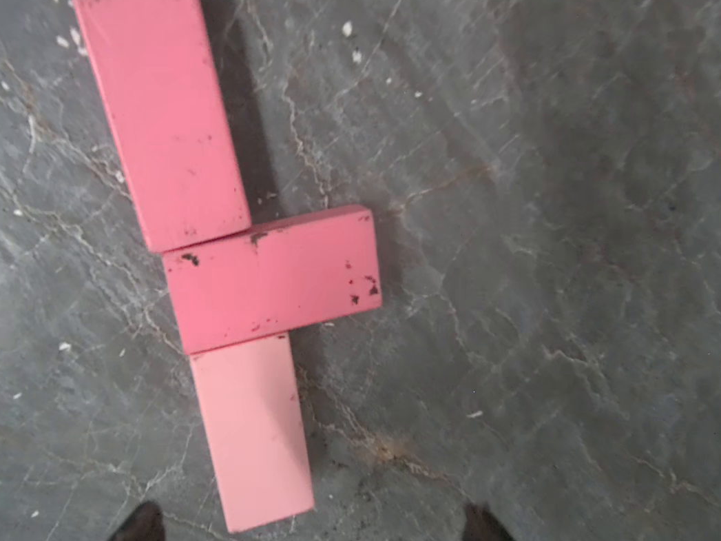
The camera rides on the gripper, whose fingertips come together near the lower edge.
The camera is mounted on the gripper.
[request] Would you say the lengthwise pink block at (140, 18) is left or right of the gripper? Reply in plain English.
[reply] Compared with the jaws, the lengthwise pink block at (140, 18) is off to the left.
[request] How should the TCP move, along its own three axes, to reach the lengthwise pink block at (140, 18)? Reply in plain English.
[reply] The TCP reaches the lengthwise pink block at (140, 18) after a tool-frame translation of 4.3 centimetres left, 8.7 centimetres up and 5.7 centimetres forward.
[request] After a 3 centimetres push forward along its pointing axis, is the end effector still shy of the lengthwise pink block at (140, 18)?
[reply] Yes.
